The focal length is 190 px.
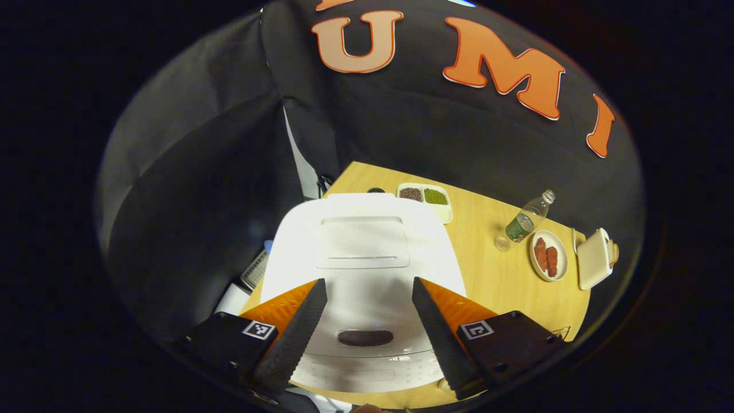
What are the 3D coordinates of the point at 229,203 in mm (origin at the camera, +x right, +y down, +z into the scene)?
(-542, -27, 577)

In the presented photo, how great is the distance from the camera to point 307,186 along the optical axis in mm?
1136

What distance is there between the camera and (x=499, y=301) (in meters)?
0.299

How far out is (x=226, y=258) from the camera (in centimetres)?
62.0

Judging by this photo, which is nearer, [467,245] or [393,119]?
[467,245]

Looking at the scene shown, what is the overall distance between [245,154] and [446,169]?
2.487 feet

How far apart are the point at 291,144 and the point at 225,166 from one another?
408mm

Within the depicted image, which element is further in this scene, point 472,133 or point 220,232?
point 220,232

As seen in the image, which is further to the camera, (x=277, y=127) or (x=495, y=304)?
(x=277, y=127)

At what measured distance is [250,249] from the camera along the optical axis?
2.571 ft

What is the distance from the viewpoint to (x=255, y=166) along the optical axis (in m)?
0.655

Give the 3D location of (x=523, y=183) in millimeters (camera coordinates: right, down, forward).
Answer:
(509, -97, 429)

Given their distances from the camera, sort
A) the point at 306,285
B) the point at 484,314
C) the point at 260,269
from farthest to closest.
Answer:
the point at 260,269
the point at 306,285
the point at 484,314

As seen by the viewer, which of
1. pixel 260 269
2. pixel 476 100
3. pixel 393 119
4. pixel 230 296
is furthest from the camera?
pixel 260 269

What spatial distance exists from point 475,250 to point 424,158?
1.264ft

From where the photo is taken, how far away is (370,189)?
0.562 metres

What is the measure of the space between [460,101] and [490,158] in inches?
8.38

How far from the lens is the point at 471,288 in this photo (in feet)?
1.108

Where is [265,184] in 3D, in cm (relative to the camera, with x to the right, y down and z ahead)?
(-47.7, -13.6, 75.9)

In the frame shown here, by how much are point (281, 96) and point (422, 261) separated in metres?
0.880

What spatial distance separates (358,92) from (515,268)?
2.586 feet

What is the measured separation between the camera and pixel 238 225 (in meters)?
0.657

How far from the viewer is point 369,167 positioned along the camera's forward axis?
0.649 m
